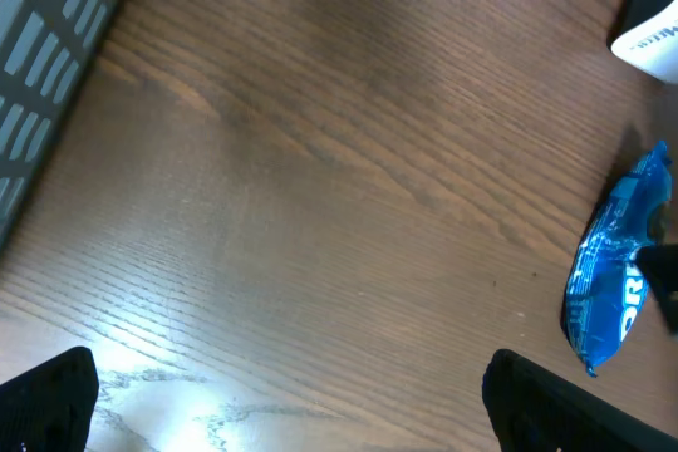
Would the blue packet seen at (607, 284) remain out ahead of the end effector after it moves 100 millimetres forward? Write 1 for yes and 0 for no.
1
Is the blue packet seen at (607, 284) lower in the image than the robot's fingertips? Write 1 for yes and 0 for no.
0.
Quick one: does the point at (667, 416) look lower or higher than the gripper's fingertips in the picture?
In the picture, the point at (667, 416) appears lower than the gripper's fingertips.
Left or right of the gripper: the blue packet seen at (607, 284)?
Right for the blue packet seen at (607, 284).
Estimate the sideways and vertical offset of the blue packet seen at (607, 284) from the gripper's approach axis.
The gripper should go 261 millimetres to the right and 115 millimetres down.
